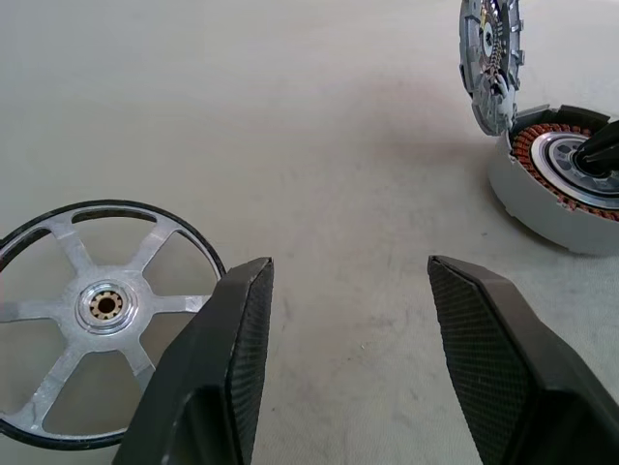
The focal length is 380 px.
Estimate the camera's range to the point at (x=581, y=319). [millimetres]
171

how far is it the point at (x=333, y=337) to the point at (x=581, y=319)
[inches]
4.5

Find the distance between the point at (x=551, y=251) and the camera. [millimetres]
195

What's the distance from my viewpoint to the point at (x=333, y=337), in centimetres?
15.7

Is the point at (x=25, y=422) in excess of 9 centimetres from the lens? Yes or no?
Yes

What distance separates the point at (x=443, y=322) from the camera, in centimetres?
10.4

